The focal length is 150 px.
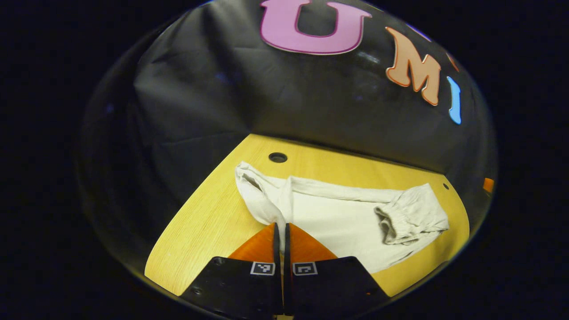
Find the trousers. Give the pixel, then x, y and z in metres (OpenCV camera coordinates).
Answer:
(338,213), at (0.100, 0.106, 0.237)

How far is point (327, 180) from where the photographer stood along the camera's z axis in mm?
344

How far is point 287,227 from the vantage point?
0.432ft

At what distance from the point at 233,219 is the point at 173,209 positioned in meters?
0.528

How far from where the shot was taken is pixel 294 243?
103 millimetres

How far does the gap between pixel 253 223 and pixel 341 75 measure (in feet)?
1.480

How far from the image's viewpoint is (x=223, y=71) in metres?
0.325

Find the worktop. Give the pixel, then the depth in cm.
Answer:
(200, 235), 17.8 cm

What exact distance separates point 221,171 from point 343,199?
0.296 metres

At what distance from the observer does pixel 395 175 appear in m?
0.382

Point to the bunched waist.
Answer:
(411, 215)

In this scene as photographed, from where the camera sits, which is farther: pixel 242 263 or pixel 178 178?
pixel 178 178

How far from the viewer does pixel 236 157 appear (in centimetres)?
39.2

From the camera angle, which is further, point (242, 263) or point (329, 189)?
point (329, 189)

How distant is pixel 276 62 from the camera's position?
0.986 feet

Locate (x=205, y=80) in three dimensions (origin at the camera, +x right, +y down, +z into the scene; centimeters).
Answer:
(-25.3, -29.9, 32.9)

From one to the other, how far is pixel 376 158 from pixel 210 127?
617mm

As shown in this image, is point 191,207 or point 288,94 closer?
point 191,207

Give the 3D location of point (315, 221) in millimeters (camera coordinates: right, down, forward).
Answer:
(54, 114, 221)

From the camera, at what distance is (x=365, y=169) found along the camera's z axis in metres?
0.401
